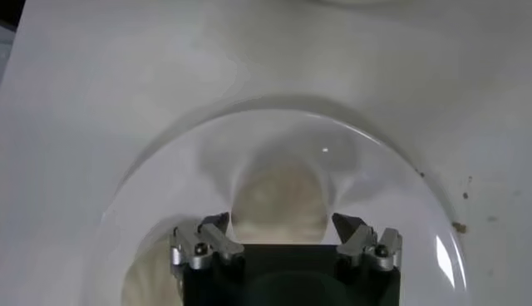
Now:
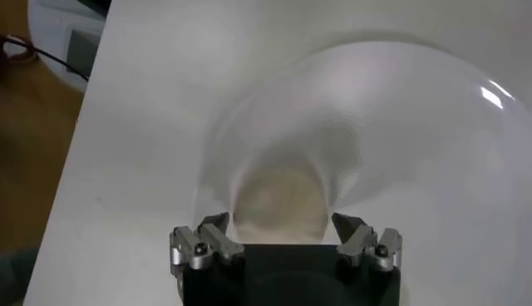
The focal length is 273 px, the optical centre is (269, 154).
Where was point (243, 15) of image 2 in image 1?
[142, 78]
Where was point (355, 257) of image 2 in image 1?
on the gripper
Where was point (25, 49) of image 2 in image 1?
out of view
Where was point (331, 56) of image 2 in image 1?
[224, 121]
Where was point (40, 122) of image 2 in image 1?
out of view
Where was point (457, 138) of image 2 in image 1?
[356, 195]
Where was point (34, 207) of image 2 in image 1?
out of view
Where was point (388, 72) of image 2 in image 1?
[283, 134]
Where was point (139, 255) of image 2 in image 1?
out of view
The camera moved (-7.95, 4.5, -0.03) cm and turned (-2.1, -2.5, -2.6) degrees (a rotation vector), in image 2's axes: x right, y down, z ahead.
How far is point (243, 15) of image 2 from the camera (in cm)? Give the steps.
In image 1: (142, 78)
Lens distortion: small
With the camera's turn undone = (142, 78) rotated by (2.1, 2.5, 2.6) degrees = (159, 63)
Disparity in x = 159 − 243 = -84 px
Pixels from centre = 159 − 269 = -110 px
Depth = (focal length × move right − pixels from centre × move ahead) / disparity = (273 × (-7.95) − (-110) × (-0.03)) / (-84) = (-2170.35 − 3.3) / (-84) = -2173.65 / (-84) = 25.9 cm
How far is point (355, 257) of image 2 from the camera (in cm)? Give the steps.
In image 1: it moves with the camera, so can't triangulate
Estimated depth ≈ 14.4 cm
